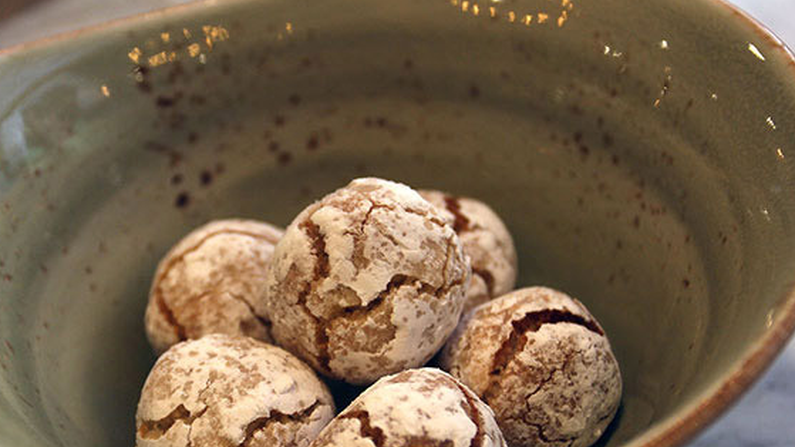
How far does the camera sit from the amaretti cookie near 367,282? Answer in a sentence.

That's 233 millimetres.

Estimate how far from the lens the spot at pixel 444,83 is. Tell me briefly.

Looks like 281 millimetres.

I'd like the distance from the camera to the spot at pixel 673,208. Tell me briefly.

248 millimetres or so.

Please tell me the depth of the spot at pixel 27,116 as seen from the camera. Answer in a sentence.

The depth is 255 millimetres.

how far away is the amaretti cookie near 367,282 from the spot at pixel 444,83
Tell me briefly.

67 millimetres

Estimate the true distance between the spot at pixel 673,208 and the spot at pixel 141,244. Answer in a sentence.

It comes to 112 millimetres.

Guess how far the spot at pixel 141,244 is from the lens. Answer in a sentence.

It's roughly 278 millimetres from the lens.

